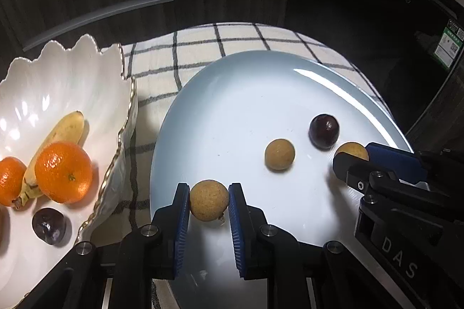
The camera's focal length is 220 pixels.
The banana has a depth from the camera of 0.17 m.
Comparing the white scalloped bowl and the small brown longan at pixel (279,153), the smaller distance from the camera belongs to the small brown longan.
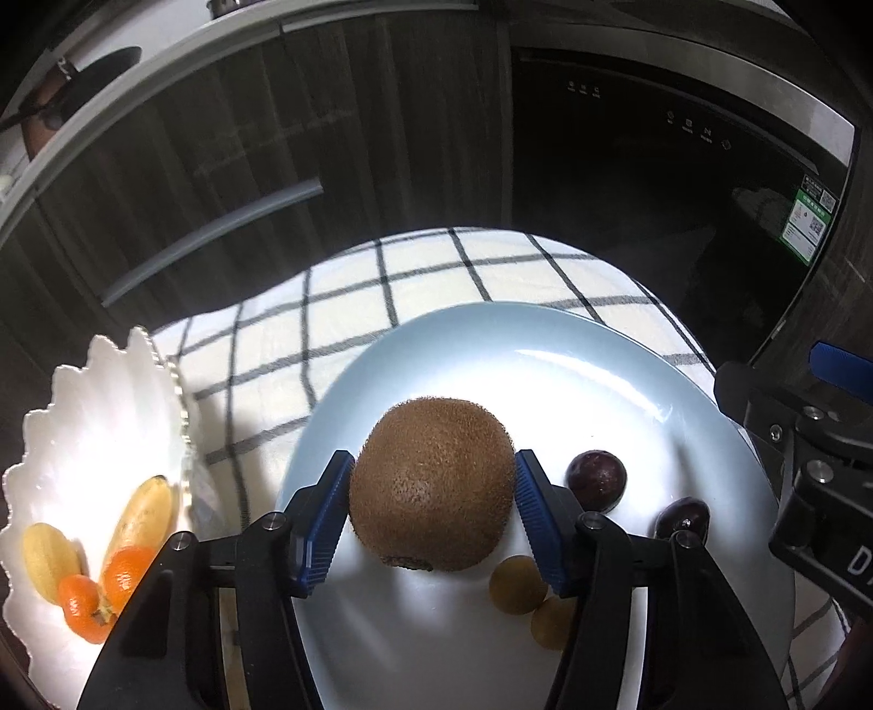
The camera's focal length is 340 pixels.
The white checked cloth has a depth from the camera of 0.21 m.
